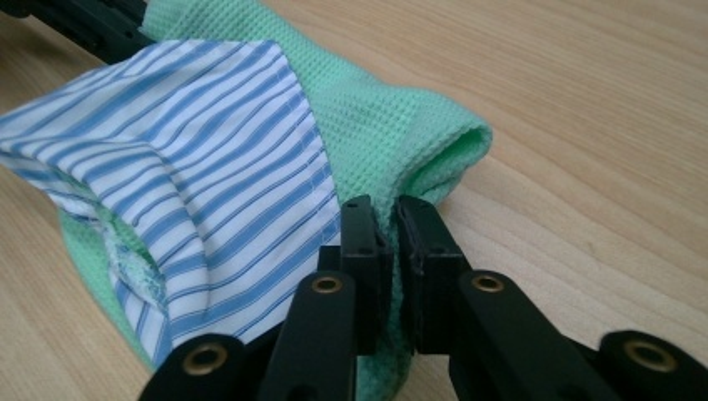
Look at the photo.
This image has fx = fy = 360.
1. Need to know how much deeper point (x=97, y=360) is than point (x=278, y=278). Answer in mm.
21
2. nearer the camera? point (x=22, y=50) or point (x=648, y=76)
point (x=648, y=76)
3. Let me know the depth of point (x=373, y=161). Answer in mm.
109
4. Is it point (x=386, y=189) or point (x=627, y=32) that's farther from the camera?
point (x=627, y=32)
